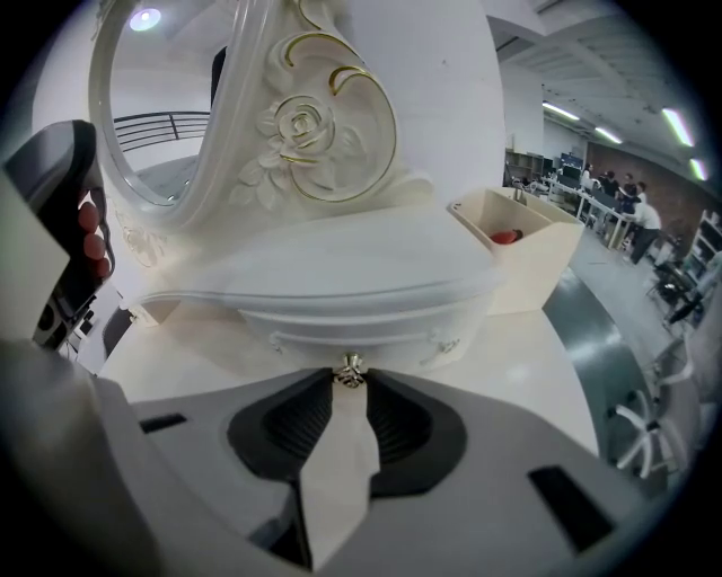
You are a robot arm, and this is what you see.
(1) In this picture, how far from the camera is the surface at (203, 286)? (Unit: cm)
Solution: 12.5
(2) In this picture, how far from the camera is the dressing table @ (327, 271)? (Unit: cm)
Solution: 10.3
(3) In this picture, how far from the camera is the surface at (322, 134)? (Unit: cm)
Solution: 11.9
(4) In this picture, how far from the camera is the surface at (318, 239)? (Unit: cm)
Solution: 14.5
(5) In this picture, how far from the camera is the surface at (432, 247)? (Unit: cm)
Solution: 10.2
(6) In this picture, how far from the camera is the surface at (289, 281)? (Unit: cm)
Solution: 10.3
